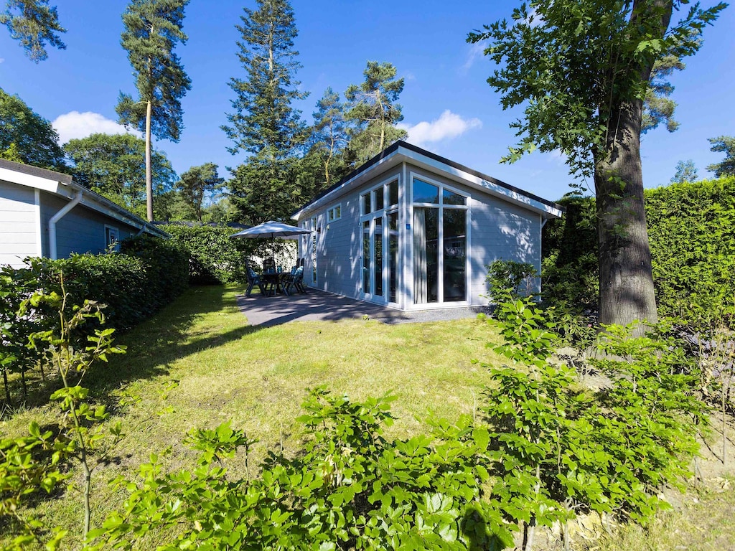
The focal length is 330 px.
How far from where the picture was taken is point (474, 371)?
3.99 meters

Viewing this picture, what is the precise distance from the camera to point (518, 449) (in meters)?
1.65

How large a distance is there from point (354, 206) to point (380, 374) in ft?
24.5

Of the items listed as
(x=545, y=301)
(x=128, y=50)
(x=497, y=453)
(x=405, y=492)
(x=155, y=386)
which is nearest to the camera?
(x=405, y=492)

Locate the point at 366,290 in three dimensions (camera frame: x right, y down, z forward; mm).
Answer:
(-32, 435, 9805)

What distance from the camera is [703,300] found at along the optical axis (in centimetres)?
387

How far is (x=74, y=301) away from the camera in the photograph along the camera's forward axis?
3.87 m

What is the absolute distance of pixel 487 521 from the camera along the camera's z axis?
1.23m

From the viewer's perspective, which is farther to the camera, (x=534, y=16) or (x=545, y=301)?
(x=545, y=301)

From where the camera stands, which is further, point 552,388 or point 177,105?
point 177,105

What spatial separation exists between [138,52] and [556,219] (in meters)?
23.7

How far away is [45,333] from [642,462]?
2815 millimetres

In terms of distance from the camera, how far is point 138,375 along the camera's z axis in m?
3.79

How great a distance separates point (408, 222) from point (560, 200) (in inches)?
188

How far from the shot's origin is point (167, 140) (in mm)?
24516

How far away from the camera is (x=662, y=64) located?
12.9m

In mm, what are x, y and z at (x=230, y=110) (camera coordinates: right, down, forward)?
(-10652, -12822, 25719)

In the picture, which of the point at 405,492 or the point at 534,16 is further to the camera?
the point at 534,16

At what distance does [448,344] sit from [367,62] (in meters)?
23.8

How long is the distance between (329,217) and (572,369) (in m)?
11.5

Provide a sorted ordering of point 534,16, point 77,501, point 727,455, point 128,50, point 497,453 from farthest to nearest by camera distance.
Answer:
1. point 128,50
2. point 534,16
3. point 727,455
4. point 77,501
5. point 497,453

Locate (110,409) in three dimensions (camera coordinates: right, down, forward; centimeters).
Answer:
(-237, 123, 306)

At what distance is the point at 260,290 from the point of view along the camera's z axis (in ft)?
37.3
